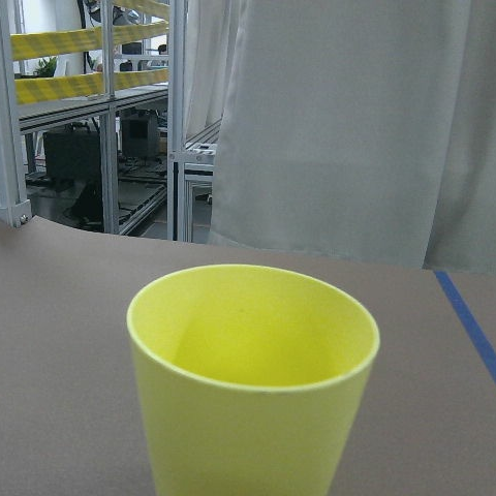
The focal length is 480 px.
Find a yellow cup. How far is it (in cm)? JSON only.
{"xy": [253, 355], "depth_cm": 19.7}
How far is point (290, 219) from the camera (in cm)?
100.7
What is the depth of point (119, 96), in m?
2.287
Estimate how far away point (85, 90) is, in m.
2.013
